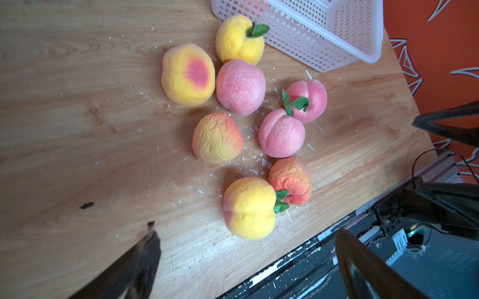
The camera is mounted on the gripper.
The yellow-orange peach at (290, 175) sideways from the fingers: how far? 7 cm to the right
The leaf at (287, 102) sideways from the fingers: how far? 7 cm to the right
The basket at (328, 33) sideways from the fingers: how far? 14 cm to the right
The yellow peach at (188, 69) sideways from the fingers: how far? 7 cm to the left
From the fingertips, how far forward (along the gripper axis) is the yellow peach at (188, 69)? 17 cm
Vertically, in the gripper's view, how far is the basket from the jaws' center line? 12 cm up
find the forward offset of the leaf at (287, 102) from the fingertips along the gripper's axis 20 cm
In its own camera frame, must the tool tip rise or drop to point straight at the yellow peach at (188, 69)? Up
